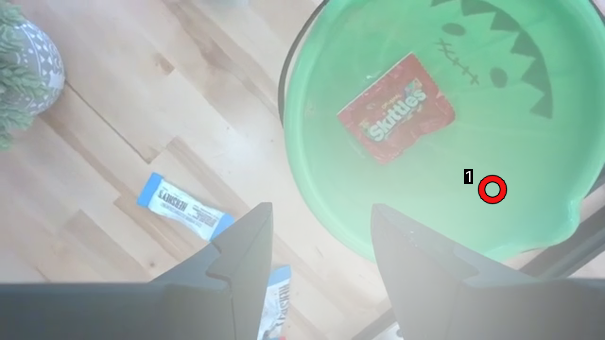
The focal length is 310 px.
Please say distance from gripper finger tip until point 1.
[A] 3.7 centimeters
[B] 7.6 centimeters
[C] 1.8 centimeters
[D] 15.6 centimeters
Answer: [D]
